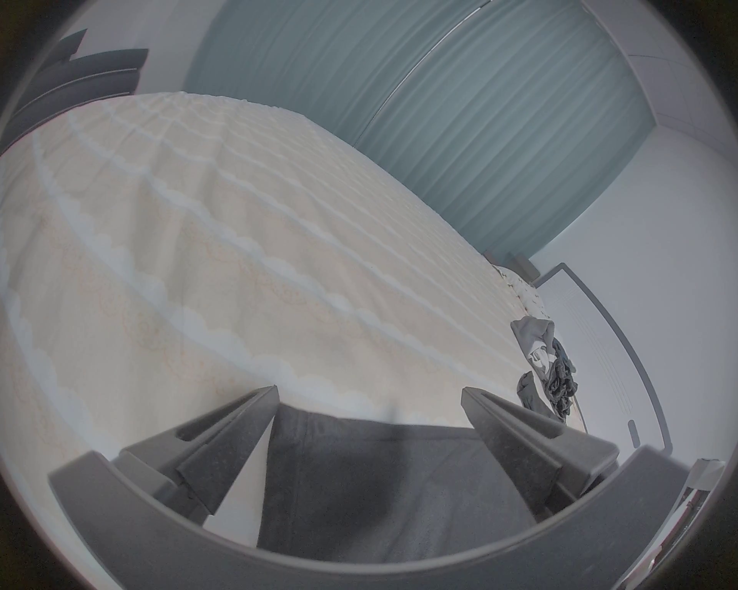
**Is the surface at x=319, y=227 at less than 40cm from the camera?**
Yes

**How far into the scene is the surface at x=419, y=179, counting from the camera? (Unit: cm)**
128cm

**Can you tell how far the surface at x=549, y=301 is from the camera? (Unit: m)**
1.17m

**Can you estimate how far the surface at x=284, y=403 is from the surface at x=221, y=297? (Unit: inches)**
3in

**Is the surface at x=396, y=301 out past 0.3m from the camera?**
No

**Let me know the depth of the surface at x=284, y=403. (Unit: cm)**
9cm

